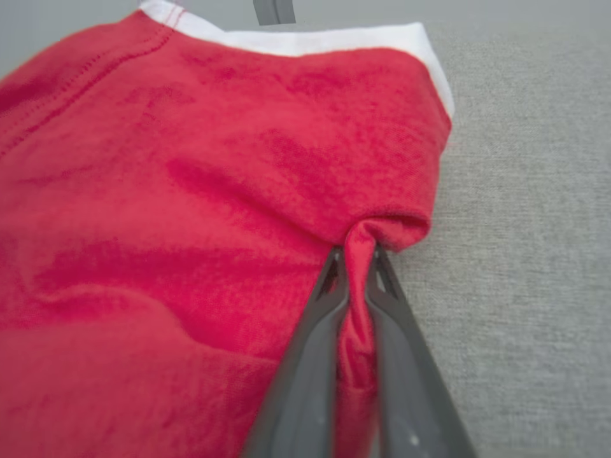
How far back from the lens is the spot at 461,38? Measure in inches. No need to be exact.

~9 in

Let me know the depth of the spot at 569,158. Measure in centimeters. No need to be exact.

~13 cm

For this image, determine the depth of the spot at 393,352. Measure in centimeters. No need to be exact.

~7 cm

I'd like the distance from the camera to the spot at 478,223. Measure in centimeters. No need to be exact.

~12 cm

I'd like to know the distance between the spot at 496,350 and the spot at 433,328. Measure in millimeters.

~21 mm

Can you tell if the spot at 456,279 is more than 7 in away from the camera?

no

